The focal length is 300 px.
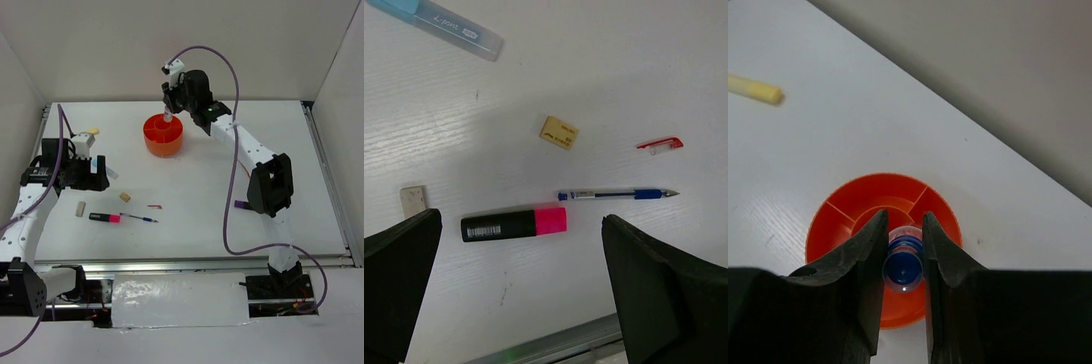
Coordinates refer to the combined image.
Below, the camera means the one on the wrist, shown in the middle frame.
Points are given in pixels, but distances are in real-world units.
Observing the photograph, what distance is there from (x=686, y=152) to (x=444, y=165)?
0.848ft

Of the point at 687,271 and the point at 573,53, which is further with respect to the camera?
the point at 573,53

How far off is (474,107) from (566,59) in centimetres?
10.1

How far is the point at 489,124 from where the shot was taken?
0.28m

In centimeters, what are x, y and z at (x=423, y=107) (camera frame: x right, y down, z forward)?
(-11.3, -6.9, 26.9)

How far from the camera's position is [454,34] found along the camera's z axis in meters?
0.25

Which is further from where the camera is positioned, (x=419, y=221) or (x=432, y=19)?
(x=432, y=19)

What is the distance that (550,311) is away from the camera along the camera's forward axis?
0.33m

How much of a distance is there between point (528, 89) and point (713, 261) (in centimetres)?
29.9

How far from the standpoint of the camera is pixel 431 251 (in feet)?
0.45

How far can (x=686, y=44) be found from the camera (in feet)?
1.03

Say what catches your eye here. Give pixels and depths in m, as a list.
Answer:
- desk (653, 68): 0.310 m
- highlighter (513, 224): 0.292 m
- pen (617, 194): 0.322 m
- small clip (660, 143): 0.324 m

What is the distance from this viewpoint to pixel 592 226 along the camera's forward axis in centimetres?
32.6

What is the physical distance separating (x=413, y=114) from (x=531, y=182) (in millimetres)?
129

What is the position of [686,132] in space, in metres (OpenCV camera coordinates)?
(0.152, -0.053, 0.330)

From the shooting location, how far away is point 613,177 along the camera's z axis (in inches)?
12.64

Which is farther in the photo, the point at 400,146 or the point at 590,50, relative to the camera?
the point at 590,50

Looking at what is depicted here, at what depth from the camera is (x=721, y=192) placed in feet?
1.16
